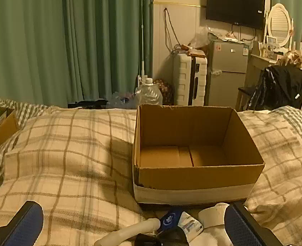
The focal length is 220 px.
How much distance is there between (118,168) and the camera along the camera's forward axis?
1.384ft

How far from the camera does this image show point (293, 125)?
1.634 ft

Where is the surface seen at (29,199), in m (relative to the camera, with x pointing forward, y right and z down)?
(0.285, -0.184, 0.114)

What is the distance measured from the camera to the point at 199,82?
204.6 centimetres

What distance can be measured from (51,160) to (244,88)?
5.919 feet

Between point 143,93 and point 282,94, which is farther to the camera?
point 143,93

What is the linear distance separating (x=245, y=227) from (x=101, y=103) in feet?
7.828

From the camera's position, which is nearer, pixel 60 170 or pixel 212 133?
pixel 60 170

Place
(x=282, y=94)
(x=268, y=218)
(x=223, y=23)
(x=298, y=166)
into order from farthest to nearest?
(x=223, y=23) → (x=282, y=94) → (x=298, y=166) → (x=268, y=218)

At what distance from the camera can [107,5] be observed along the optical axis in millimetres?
2095

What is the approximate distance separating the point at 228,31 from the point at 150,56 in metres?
0.949

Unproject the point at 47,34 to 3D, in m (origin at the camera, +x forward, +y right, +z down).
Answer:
(1.556, -0.826, -0.743)

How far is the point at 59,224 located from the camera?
255 millimetres

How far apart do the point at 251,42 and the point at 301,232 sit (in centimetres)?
250.5

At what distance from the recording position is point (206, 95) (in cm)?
219.0

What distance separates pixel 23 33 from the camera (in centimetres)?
118.0

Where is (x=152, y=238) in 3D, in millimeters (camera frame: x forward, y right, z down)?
(255, 4, 148)

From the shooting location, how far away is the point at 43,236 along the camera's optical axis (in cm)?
23.7

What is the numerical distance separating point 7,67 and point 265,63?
7.396 feet

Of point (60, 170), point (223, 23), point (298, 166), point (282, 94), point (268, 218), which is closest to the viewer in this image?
point (268, 218)

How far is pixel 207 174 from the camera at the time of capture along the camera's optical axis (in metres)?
0.324

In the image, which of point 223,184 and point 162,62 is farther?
point 162,62

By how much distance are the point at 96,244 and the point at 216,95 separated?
2.092 metres
